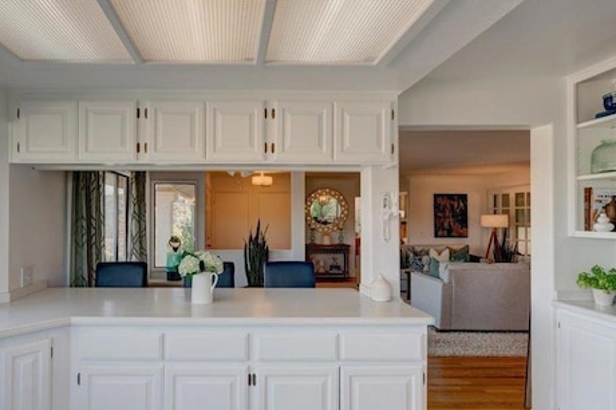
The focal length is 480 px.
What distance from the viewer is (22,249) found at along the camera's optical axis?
9.99 feet

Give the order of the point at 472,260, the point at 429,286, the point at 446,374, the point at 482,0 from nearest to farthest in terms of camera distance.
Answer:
1. the point at 482,0
2. the point at 446,374
3. the point at 429,286
4. the point at 472,260

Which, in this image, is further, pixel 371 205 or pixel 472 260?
pixel 472 260

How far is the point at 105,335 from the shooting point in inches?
100

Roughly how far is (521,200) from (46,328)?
9.21m

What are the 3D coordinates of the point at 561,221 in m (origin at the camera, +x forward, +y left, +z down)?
(3.46, -1.73, 0.11)

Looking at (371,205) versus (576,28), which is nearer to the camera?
(576,28)

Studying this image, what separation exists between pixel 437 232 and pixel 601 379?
26.9 feet

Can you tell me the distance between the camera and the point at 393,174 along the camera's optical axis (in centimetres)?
325

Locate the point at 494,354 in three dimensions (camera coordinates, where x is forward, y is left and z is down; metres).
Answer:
(5.28, -1.92, 1.54)

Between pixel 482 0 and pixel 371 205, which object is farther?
pixel 371 205

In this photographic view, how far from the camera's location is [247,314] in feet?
8.79

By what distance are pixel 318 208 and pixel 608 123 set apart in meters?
8.01

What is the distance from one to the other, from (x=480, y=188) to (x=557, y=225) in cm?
805

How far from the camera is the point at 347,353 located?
265 cm

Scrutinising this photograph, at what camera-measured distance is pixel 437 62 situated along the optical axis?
248 centimetres

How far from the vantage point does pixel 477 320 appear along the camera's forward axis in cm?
594

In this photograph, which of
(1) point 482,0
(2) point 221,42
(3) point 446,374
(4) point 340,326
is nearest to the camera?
(1) point 482,0

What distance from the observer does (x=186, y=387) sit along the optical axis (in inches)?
101

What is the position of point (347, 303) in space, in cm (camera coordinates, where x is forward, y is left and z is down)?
(309, -24, 61)

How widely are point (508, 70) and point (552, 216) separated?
1.06 m

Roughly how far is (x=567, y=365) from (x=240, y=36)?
2.90 meters

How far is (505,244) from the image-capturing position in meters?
10.2
